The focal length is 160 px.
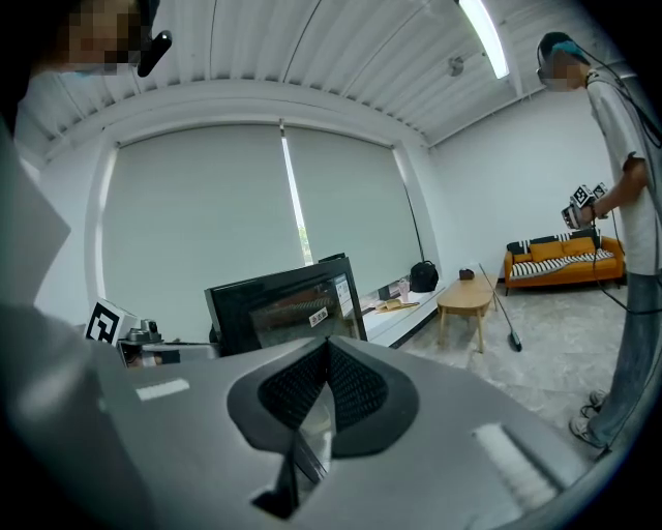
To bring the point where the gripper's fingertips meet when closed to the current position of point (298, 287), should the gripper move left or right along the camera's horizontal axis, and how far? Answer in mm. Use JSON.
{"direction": "left", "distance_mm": 71}

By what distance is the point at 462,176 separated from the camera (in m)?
2.014

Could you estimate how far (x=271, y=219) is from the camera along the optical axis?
122.8 centimetres

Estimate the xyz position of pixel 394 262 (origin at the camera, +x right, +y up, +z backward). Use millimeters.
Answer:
(792, -10, -1821)

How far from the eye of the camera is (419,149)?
2159 mm

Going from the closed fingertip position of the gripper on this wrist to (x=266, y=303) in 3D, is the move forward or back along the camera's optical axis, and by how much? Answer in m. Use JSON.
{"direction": "forward", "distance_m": 0.230}

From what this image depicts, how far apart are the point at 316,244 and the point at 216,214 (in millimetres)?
853

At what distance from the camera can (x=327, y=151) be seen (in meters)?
1.555

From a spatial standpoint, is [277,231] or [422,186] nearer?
[277,231]

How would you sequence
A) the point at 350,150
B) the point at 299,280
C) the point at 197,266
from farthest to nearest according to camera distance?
the point at 350,150, the point at 197,266, the point at 299,280

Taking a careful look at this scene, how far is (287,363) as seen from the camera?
70 mm

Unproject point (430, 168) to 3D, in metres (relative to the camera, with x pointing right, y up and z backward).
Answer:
(1.781, 1.642, -2.233)

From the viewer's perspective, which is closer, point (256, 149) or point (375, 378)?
point (375, 378)

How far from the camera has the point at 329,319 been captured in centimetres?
42.2

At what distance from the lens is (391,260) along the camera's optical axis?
1795mm

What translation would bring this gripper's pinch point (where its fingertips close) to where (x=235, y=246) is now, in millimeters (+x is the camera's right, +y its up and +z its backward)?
(-704, 164, -972)

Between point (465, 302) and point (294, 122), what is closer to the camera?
point (465, 302)

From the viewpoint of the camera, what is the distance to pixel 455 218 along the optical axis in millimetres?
2284

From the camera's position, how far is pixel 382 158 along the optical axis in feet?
6.437

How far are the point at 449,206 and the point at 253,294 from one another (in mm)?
3249

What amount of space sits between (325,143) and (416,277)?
199.7 centimetres

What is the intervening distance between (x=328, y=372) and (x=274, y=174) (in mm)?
1541

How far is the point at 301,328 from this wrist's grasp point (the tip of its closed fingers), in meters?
0.297

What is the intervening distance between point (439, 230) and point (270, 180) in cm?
229.0

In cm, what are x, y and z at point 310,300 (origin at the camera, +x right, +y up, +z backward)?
(-4.9, -10.2, -40.0)

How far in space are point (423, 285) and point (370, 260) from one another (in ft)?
2.791

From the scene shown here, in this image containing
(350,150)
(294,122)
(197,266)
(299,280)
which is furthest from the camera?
(350,150)
